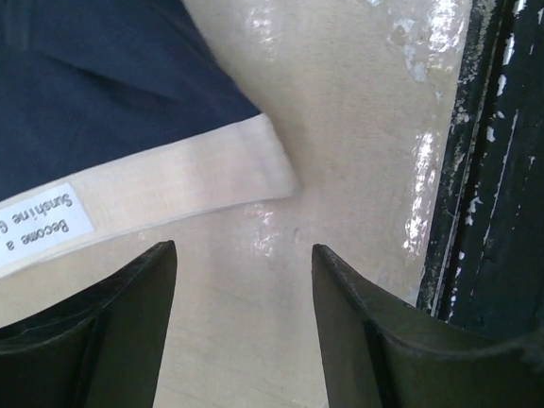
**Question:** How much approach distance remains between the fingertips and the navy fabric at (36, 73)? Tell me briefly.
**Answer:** 0.082m along the approach axis.

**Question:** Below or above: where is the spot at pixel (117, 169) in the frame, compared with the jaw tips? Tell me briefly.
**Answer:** The spot at pixel (117, 169) appears above the jaw tips in the frame.

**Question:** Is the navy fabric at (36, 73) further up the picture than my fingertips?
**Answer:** Yes.

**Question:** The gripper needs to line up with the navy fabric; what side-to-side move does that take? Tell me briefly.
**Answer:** My estimate is 0.097m to the left.

